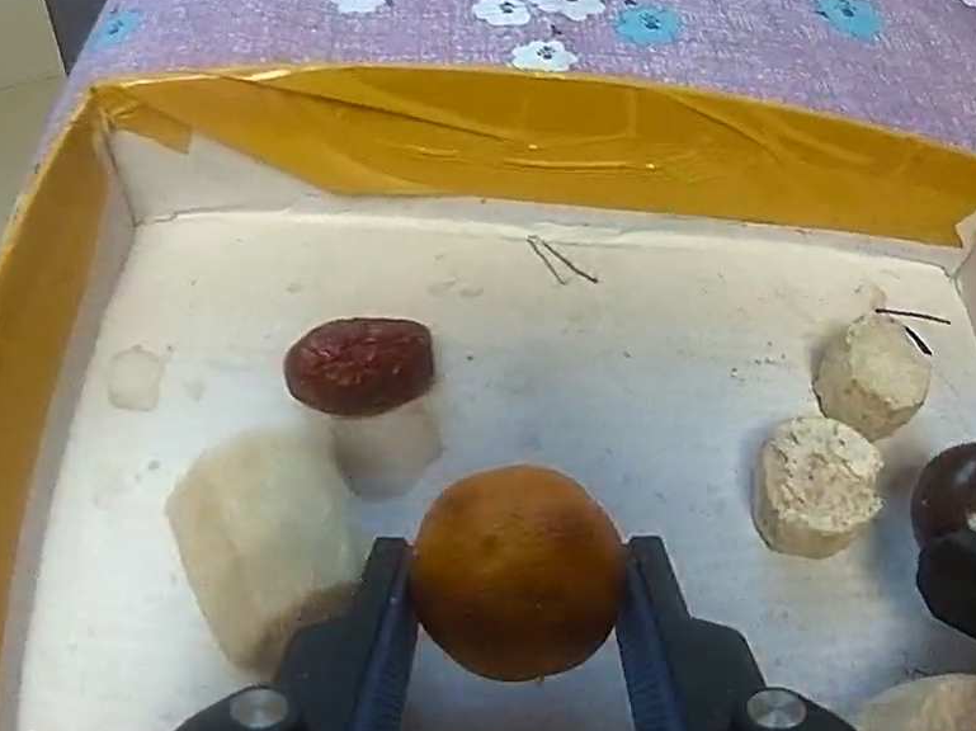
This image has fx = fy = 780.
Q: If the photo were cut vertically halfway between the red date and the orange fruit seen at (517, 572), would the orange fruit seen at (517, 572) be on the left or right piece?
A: right
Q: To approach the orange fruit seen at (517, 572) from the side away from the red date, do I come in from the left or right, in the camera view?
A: right
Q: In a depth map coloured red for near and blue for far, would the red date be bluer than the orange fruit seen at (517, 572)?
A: yes
